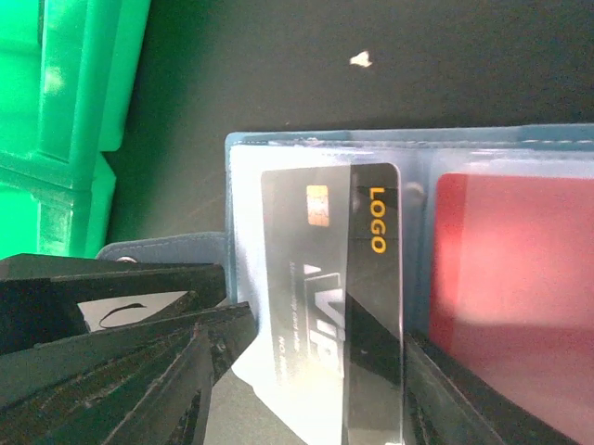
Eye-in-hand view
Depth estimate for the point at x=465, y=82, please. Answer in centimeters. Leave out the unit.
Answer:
8.2
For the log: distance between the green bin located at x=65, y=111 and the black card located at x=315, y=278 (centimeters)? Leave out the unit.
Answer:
14.5
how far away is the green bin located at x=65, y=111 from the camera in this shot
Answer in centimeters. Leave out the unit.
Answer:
16.6
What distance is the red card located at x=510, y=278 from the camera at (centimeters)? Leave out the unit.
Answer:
6.8
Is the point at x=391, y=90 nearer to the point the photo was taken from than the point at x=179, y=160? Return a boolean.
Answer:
True
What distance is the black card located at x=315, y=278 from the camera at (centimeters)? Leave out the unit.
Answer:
10.1
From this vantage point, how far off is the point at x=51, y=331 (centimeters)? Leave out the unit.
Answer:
12.7
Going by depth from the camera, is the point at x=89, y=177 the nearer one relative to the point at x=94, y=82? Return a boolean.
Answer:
False
